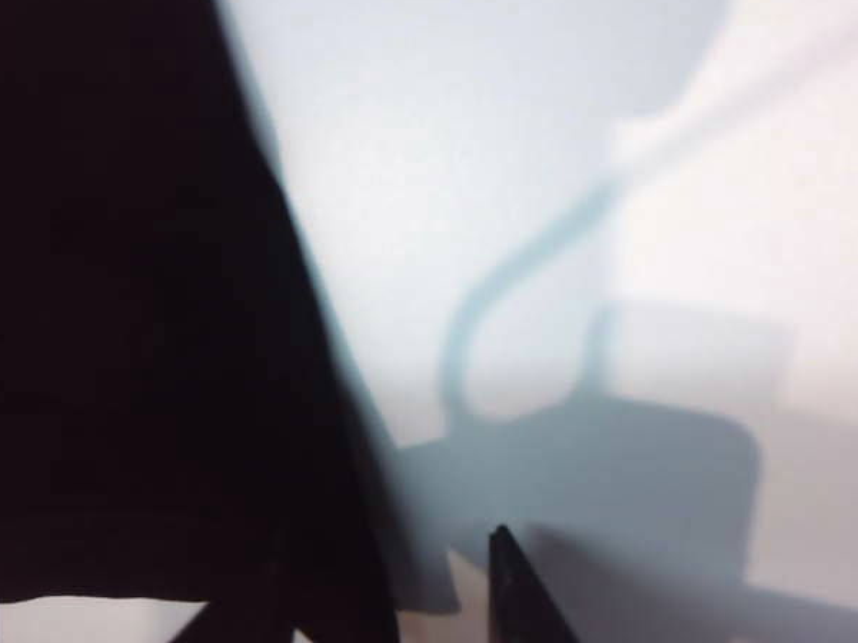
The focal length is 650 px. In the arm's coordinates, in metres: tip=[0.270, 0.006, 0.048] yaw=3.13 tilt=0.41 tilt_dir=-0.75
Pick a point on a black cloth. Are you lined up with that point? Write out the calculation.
Black cloth: at (172, 456)
Going straight down, the gripper lands at: (448, 473)
Gap right in the picture ≈ -0.057 m
Gap up in the picture ≈ -0.005 m, ignoring height (the point only appears above the landing spot because of the viewpoint)
Picture right, in the arm's axes = (cos(yaw), sin(yaw)) = (cos(3.13), sin(3.13)) = (-1.000, 0.012)
Picture up, in the arm's axes = (-sin(yaw), cos(yaw)) = (-0.012, -1.000)
Move = gap right · picture right + gap up · picture up = -0.057 · (-1.000, 0.012) + (-0.005) · (-0.012, -1.000) = (0.057, 0.004) m
Goal = tip + move = (0.270, 0.006) + (0.057, 0.004) = (0.327, 0.010) m
Distance to move = √(0.057² + 0.004²) = 0.057 m
Lined up (within 0.02 m)? 0.057 ≥ 0.02, so no
